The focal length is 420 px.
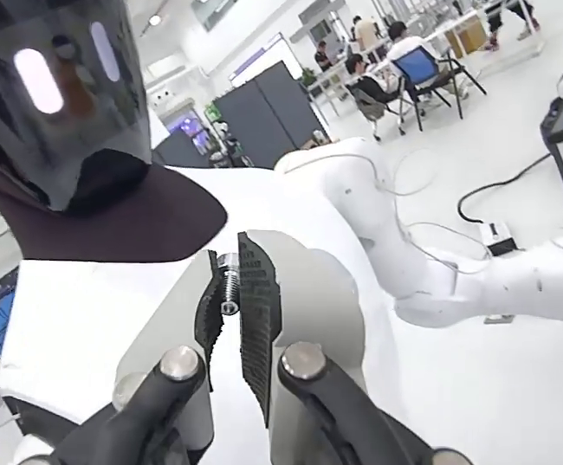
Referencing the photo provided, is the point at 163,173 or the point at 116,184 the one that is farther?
the point at 163,173

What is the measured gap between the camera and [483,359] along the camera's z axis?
1.509 metres

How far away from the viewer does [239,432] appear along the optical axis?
243 mm

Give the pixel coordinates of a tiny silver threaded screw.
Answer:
(227,287)

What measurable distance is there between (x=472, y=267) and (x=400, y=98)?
372.2 cm

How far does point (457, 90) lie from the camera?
372.8 centimetres

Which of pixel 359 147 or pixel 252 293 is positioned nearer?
pixel 252 293

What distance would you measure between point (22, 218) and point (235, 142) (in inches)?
159.16

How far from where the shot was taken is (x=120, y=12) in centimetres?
26.9

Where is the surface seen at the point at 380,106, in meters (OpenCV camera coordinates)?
(0.901, -1.206, 4.091)

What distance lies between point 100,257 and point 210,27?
6400 millimetres

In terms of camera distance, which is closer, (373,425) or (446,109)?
(373,425)

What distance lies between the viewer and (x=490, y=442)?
1.230 m

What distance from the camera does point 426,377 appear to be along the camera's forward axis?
1599mm

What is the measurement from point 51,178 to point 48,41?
0.086 m

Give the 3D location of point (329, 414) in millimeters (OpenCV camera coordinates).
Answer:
(8, 34, 75)

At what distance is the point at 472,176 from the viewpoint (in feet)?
8.884

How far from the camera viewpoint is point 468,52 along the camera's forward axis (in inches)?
169.25
